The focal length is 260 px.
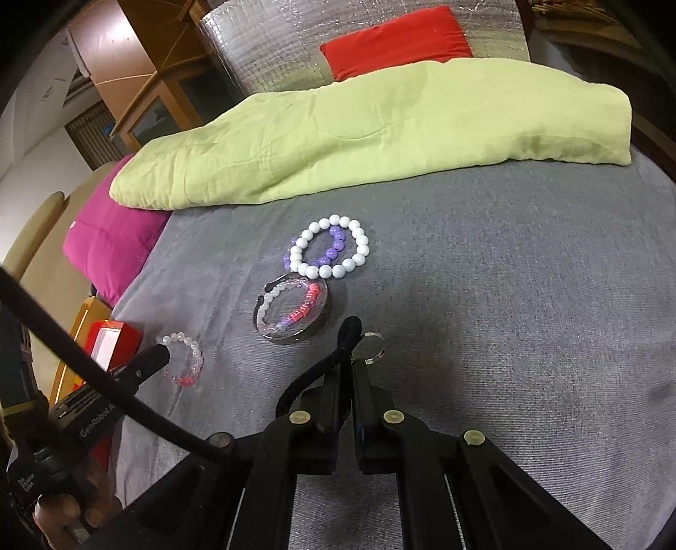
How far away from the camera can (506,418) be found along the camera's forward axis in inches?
3.87

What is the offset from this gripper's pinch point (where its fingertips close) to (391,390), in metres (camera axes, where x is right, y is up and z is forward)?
(0.025, -0.013, 0.002)

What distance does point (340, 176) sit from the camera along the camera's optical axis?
0.896 feet

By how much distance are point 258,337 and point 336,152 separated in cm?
21.8

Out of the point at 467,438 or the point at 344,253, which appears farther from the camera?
the point at 344,253

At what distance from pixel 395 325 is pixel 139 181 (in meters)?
0.490

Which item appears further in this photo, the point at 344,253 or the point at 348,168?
the point at 348,168

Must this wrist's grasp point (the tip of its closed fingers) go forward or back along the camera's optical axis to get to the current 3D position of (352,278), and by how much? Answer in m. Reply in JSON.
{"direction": "forward", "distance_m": 0.059}

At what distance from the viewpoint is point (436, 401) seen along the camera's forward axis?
118 mm

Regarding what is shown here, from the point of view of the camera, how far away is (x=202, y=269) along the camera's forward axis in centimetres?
29.2

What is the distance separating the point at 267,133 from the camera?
10.65 inches

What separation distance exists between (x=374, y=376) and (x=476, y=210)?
15.4 cm

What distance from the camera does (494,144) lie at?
7.59 inches

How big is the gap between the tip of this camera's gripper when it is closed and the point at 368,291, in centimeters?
6.4

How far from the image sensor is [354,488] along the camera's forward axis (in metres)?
0.105

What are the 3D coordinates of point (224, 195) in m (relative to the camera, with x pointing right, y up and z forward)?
(-0.168, 0.147, 0.324)

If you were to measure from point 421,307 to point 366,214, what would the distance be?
114 millimetres

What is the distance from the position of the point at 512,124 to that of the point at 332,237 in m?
0.220

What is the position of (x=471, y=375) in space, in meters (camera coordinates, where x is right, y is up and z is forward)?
(0.067, -0.040, 0.119)

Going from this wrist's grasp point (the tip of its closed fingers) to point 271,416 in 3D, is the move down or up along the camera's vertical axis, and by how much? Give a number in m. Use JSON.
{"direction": "down", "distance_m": 0.037}

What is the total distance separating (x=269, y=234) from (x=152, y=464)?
0.877 feet

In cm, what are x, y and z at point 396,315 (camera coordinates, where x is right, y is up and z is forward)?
(3.3, -1.1, 15.8)

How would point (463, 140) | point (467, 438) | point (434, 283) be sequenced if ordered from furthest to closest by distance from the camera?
point (463, 140) > point (434, 283) > point (467, 438)

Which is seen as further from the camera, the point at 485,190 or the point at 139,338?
the point at 139,338

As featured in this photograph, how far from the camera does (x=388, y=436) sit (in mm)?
70

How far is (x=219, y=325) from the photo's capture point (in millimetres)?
218

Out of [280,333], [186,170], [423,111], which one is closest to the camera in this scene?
[280,333]
